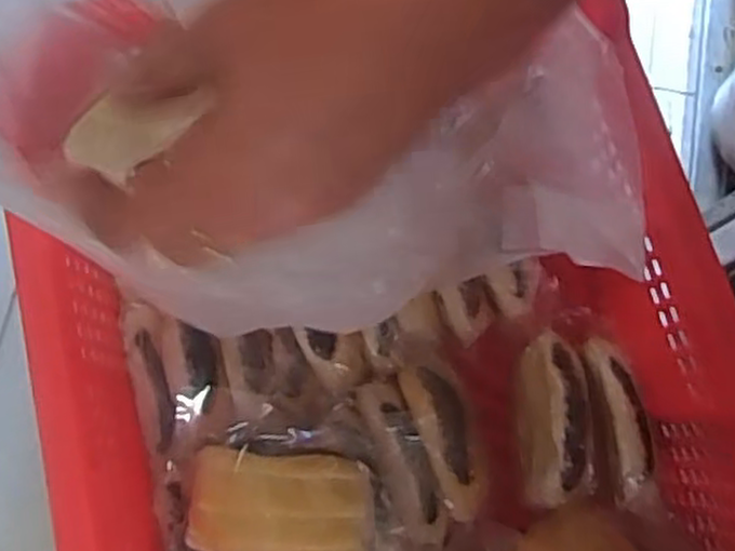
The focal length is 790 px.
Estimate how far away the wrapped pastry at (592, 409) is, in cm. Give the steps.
Edge pixels: (548, 329), (548, 510)
Actual span ≈ 11.9 cm
Span in the image = 510 - 329 = 181 px
Distance = focal length · actual span / span in the image = 790 · 11.9 / 181 = 51.9 cm
